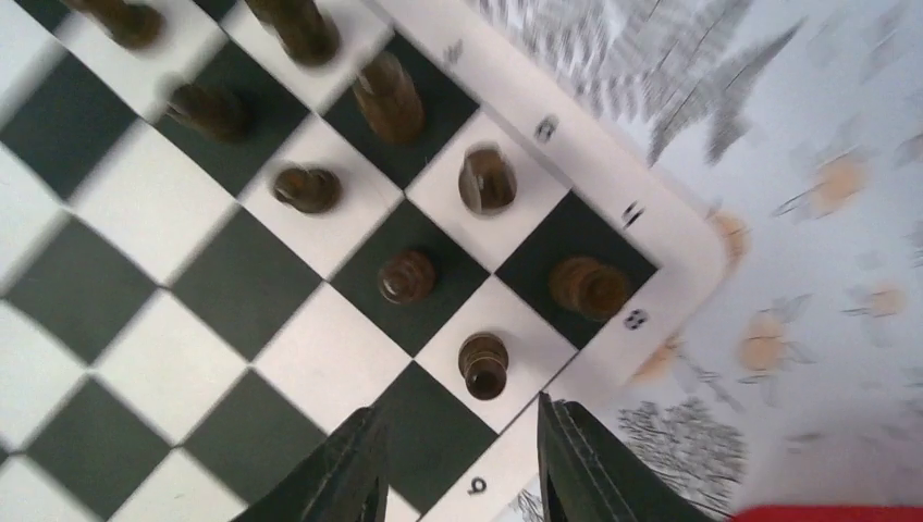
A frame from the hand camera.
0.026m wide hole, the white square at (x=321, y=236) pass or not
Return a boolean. False
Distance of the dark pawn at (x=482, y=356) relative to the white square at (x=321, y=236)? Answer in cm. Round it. 6
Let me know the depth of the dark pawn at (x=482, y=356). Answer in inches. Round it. 5
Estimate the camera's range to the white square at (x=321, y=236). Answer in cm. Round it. 15
